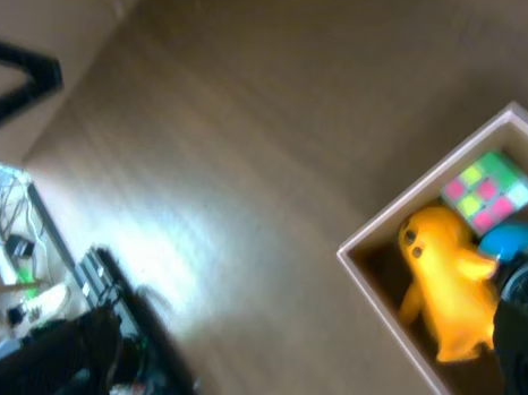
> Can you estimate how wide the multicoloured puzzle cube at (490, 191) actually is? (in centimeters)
6.4
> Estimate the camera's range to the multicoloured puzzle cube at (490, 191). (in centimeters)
32.9
